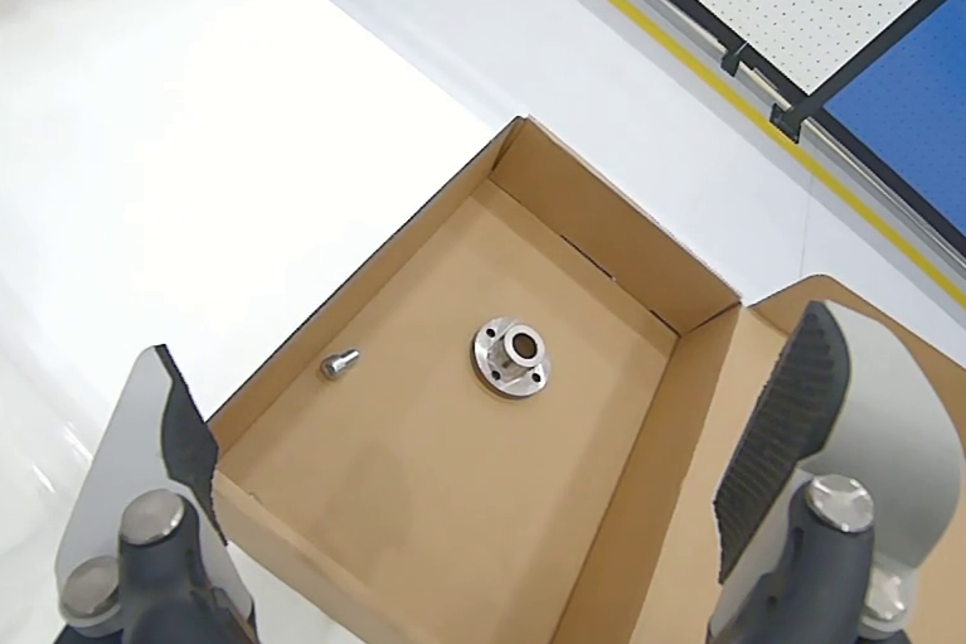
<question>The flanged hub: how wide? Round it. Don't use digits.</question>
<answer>Five centimetres.</answer>
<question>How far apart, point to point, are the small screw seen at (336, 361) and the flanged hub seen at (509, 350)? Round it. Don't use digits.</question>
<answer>Ten centimetres.</answer>
